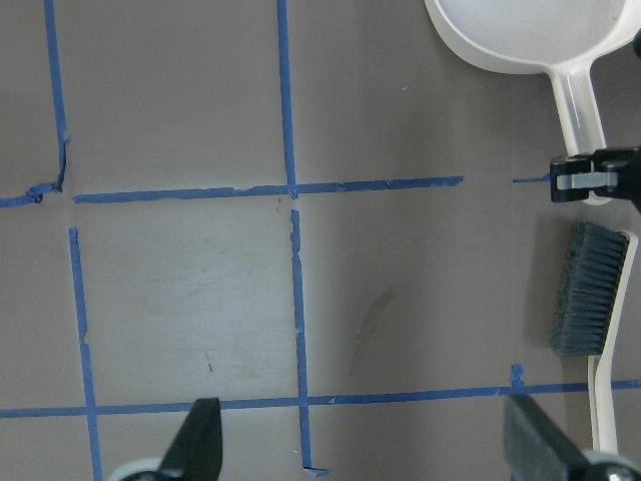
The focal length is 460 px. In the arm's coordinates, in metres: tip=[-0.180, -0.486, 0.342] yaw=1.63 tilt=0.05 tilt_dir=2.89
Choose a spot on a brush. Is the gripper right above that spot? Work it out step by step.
Brush: at (595, 278)
Spot straight below the gripper: (332, 273)
Offset right in the image ≈ 0.283 m
Offset up in the image ≈ -0.009 m
Image right, in the arm's axes = (cos(yaw), sin(yaw)) = (cos(1.63), sin(1.63)) = (-0.059, 0.998)
Image up, in the arm's axes = (-sin(yaw), cos(yaw)) = (-0.998, -0.059)
Move = offset right × image right + offset up × image up = 0.283 × (-0.059, 0.998) + (-0.009) × (-0.998, -0.059) = (-0.008, 0.283) m
New position = tip + move = (-0.180, -0.486) + (-0.008, 0.283) = (-0.188, -0.203) m
Distance to move = √((-0.008)² + 0.283²) = 0.283 m
Lined up (within 0.02 m)? 0.283 ≥ 0.02, so no
